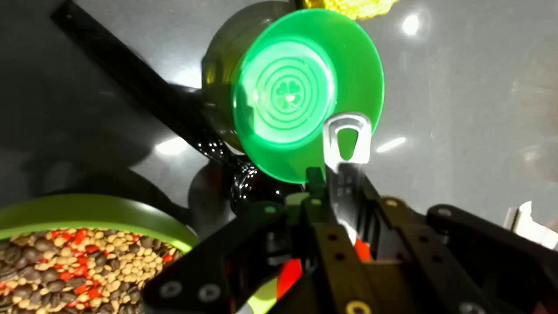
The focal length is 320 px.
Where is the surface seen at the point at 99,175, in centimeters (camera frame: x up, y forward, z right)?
(-1.3, 21.8, -12.3)

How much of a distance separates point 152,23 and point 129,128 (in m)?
0.071

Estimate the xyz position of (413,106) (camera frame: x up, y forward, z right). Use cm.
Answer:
(5.2, 32.5, 13.7)

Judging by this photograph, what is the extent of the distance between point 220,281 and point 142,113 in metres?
0.164

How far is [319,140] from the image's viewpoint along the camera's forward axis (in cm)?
27.3

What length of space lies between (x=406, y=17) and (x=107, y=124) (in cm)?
26.3

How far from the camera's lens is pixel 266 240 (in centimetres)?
11.4

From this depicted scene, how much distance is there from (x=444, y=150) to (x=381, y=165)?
3.58 inches

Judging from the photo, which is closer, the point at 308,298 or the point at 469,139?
the point at 308,298

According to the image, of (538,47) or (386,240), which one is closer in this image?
(386,240)

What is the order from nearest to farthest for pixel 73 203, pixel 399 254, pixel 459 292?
pixel 459 292 → pixel 399 254 → pixel 73 203

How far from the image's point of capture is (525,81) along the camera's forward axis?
39.4 centimetres

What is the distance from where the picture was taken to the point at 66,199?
0.165 m

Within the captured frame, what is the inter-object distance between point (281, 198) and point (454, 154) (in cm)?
24.1

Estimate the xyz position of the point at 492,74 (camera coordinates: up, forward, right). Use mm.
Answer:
(94, 363, 242)

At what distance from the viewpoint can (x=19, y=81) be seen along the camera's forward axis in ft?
0.610

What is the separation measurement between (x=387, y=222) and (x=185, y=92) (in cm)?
16.9

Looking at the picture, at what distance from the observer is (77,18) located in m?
0.188

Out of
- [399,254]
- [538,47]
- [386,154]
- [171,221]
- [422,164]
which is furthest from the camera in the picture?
[538,47]

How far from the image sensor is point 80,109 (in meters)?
0.202

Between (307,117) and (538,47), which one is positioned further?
(538,47)

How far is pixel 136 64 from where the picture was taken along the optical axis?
205 mm

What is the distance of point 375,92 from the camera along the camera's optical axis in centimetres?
24.3
